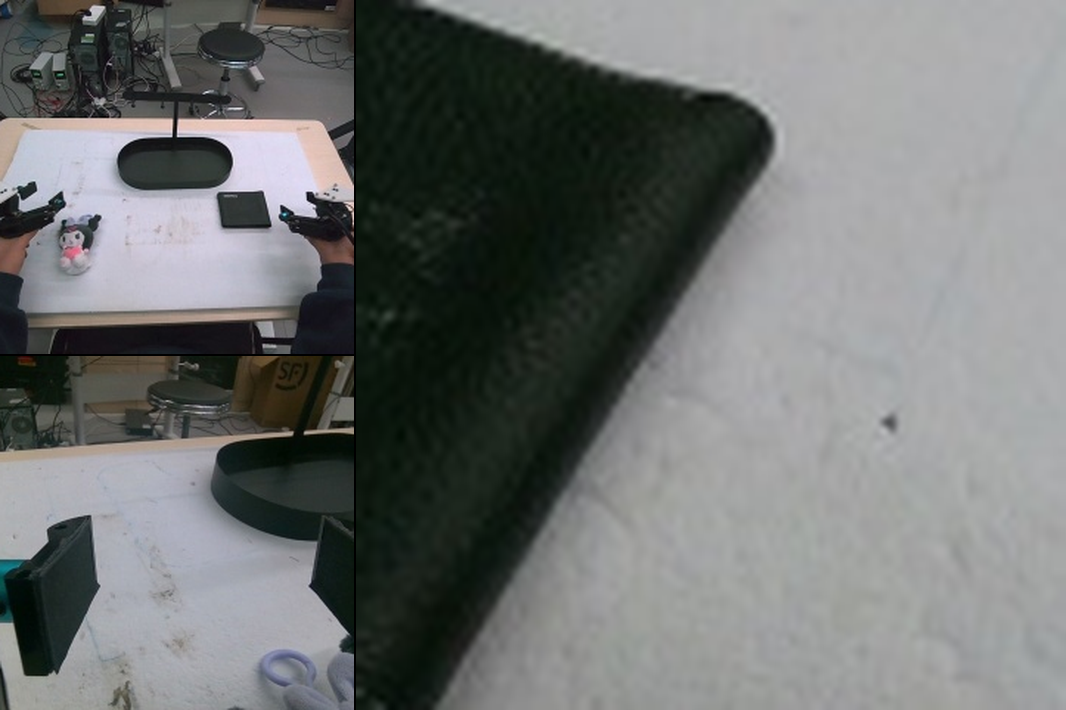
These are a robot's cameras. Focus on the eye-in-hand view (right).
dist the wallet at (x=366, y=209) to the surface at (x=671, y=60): 2.4 in
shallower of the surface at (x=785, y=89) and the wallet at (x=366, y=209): the wallet at (x=366, y=209)
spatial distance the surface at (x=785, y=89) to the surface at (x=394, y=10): 2.3 in
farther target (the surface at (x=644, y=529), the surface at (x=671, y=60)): the surface at (x=671, y=60)
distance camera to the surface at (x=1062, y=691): 6.8 in
